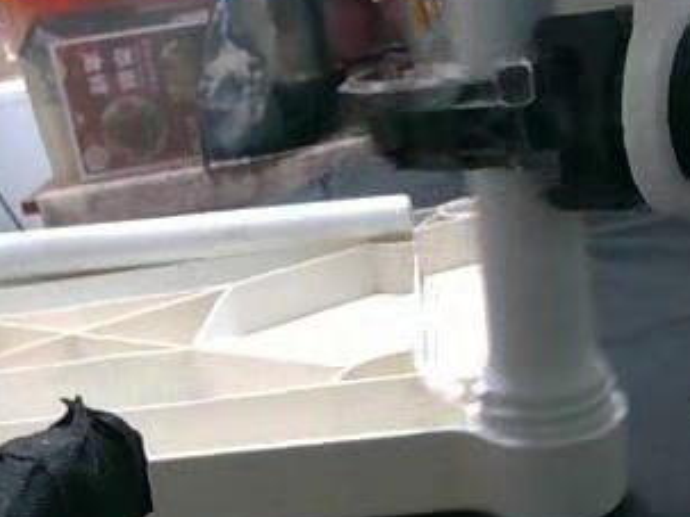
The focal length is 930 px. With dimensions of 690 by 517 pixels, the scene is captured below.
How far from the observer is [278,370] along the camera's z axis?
0.400m

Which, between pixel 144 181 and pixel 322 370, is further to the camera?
pixel 144 181

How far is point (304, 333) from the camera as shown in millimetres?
502

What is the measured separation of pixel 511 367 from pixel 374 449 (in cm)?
5.8

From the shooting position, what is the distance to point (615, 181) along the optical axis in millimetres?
251

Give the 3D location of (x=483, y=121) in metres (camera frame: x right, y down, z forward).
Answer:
(0.039, -0.038, 0.259)

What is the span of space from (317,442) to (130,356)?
123mm

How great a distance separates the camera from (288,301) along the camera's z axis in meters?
0.528

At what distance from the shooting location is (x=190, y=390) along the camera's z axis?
412 mm

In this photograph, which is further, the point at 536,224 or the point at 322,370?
the point at 322,370

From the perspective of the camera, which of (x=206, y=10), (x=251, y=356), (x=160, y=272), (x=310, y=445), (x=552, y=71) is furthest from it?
(x=206, y=10)

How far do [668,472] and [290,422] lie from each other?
138mm

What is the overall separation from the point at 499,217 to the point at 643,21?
0.072 m

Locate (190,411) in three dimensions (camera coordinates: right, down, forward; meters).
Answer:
(-0.057, 0.056, 0.336)

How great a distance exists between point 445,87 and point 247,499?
159 mm

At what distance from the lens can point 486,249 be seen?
0.955 ft

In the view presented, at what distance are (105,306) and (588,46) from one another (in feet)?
1.210

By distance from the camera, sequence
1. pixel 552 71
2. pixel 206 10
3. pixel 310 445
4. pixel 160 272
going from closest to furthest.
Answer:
pixel 552 71, pixel 310 445, pixel 160 272, pixel 206 10

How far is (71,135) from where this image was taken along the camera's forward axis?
1.271 meters

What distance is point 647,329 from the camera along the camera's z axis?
0.459 m

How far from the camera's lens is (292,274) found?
532 millimetres

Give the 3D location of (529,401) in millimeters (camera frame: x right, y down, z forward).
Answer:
(60, 47, 295)

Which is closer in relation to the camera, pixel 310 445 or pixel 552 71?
pixel 552 71
